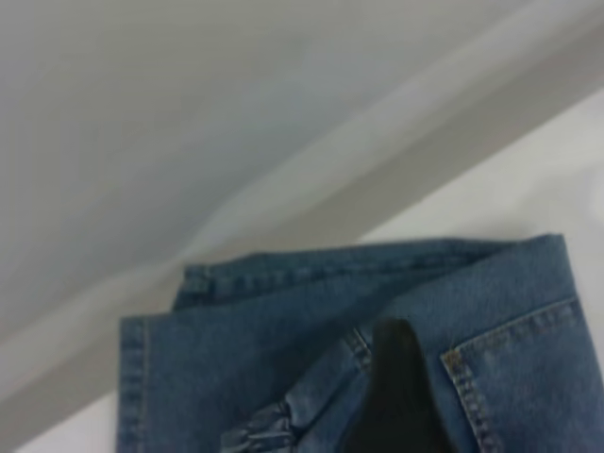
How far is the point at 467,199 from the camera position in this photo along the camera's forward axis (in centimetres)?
39.5

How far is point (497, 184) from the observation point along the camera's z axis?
397 millimetres

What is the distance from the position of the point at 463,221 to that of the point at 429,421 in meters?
0.317

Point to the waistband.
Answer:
(269, 425)

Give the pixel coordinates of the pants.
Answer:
(311,350)

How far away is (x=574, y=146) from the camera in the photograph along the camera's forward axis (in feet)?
1.318

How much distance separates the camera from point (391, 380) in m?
0.099

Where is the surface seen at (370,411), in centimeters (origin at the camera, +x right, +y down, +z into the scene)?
(1.0, 2.8, 9.1)

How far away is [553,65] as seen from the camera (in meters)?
0.428

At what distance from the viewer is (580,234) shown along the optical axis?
0.381 m

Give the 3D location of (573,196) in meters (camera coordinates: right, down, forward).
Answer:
(0.178, -0.025, 0.392)

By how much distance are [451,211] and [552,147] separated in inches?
3.32

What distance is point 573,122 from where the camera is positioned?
0.406 meters

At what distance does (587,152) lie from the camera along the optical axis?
0.401 meters

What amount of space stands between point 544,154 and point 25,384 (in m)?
0.393
